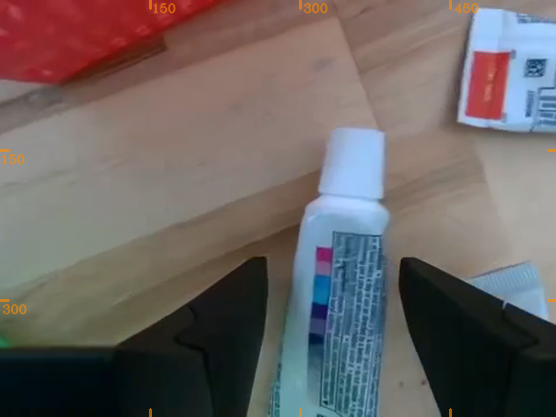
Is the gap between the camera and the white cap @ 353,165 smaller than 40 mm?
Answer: No
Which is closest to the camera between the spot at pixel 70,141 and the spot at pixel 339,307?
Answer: The spot at pixel 339,307
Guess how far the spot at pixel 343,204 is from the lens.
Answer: Approximately 96 mm
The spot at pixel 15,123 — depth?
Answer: Approximately 118 mm
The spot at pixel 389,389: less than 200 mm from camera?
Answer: Yes
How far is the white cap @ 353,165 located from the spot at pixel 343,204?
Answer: Approximately 11 mm
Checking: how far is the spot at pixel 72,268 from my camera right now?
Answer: Approximately 120 mm
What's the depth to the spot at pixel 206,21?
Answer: Approximately 113 mm
